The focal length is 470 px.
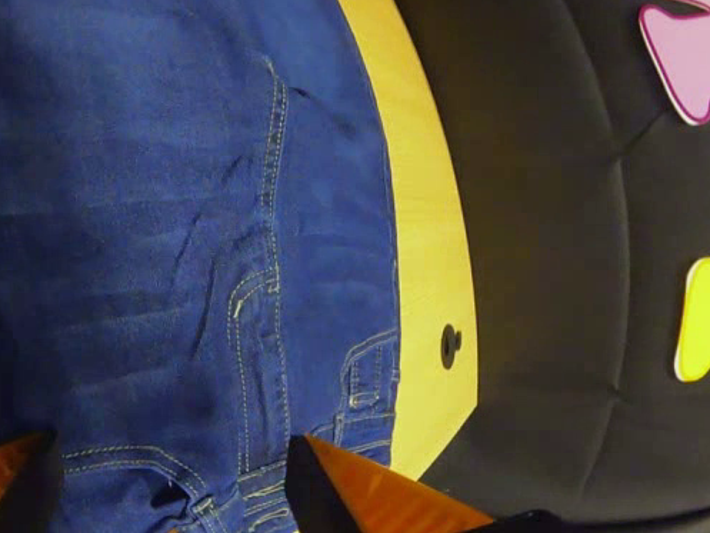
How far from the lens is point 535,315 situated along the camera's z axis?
2.040 feet

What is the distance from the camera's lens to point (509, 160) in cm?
60.0

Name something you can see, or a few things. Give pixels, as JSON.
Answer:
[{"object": "jeans", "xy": [116, 150]}]

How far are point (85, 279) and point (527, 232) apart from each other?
56.8cm

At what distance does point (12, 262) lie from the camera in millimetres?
140

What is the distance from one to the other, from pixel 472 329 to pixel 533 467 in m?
0.29

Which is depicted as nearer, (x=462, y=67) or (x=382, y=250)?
(x=382, y=250)

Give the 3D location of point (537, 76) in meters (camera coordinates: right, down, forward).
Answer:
(0.269, -0.266, 0.534)

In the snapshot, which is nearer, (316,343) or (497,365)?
(316,343)

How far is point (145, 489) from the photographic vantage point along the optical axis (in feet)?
0.58

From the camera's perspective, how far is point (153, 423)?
0.615 ft

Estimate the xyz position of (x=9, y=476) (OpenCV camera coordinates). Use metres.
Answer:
(-0.091, 0.073, 0.091)

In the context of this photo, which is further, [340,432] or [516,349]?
[516,349]

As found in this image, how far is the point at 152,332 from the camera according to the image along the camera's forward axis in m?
0.20

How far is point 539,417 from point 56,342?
67.1 centimetres

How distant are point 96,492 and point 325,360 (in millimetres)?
197

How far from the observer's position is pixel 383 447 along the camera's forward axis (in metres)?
0.41

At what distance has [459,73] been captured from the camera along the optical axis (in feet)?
2.00
